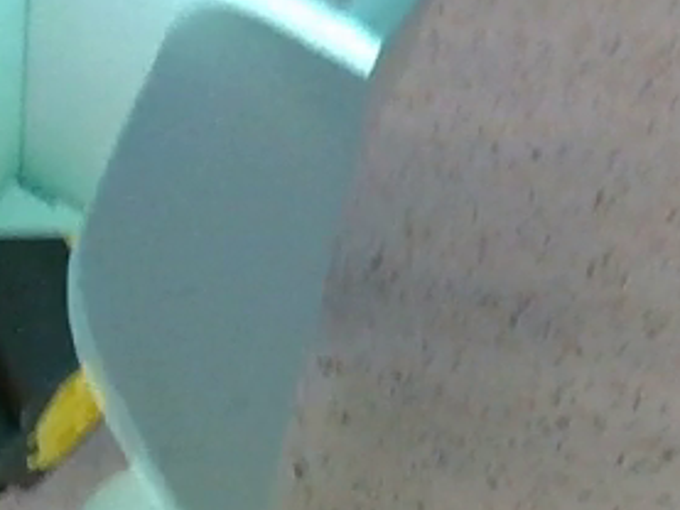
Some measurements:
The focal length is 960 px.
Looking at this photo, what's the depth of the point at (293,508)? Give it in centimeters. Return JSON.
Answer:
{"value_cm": 30.0}
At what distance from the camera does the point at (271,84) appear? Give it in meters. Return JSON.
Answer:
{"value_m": 0.137}
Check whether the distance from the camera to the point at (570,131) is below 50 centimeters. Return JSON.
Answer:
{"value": true}
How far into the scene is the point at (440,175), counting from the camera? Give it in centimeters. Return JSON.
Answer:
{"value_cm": 32.9}
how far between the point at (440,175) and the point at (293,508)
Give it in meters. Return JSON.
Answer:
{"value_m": 0.120}
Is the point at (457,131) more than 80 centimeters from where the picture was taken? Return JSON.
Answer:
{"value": false}
